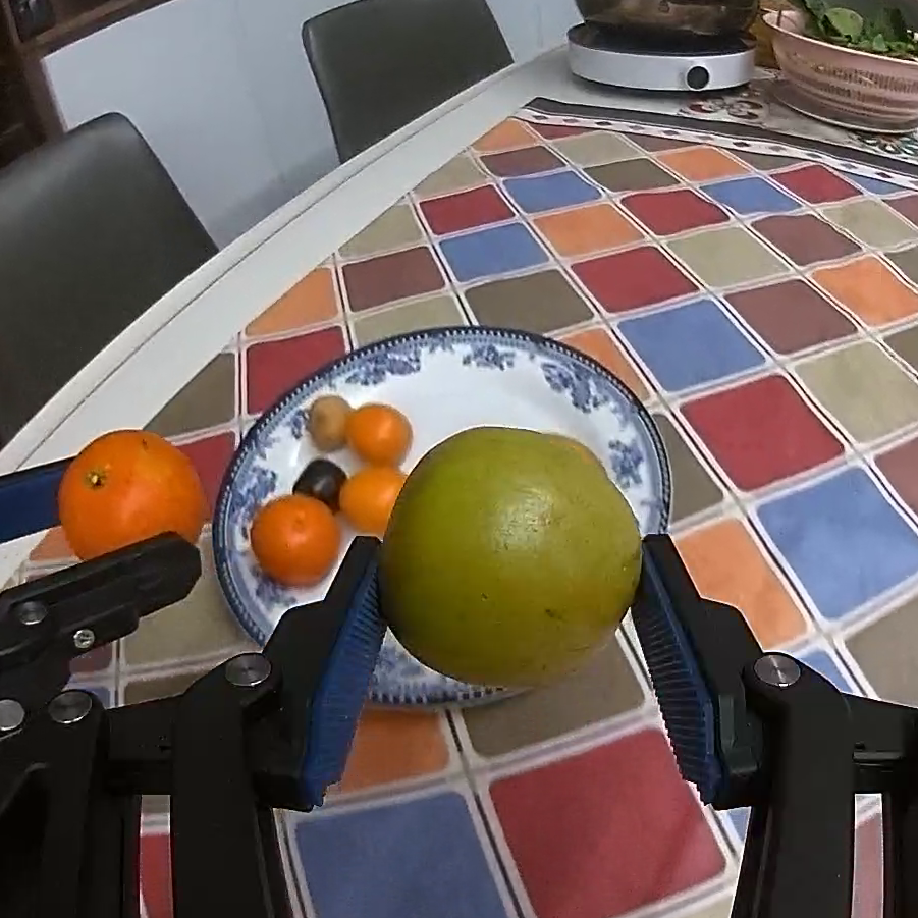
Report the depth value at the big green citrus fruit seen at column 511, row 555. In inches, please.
From the lens, the big green citrus fruit seen at column 511, row 555 is about 3.7 in away.
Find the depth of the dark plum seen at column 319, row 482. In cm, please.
Measured from the camera, the dark plum seen at column 319, row 482 is 27.8 cm away.
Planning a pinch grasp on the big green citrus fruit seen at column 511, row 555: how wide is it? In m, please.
The span of the big green citrus fruit seen at column 511, row 555 from edge to edge is 0.044 m.
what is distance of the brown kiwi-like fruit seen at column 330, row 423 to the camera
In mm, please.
From the viewpoint of this photo, the brown kiwi-like fruit seen at column 330, row 423 is 308 mm away.
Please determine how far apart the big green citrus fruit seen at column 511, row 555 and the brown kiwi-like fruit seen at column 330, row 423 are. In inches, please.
The real-world distance between the big green citrus fruit seen at column 511, row 555 and the brown kiwi-like fruit seen at column 330, row 423 is approximately 9.2 in.
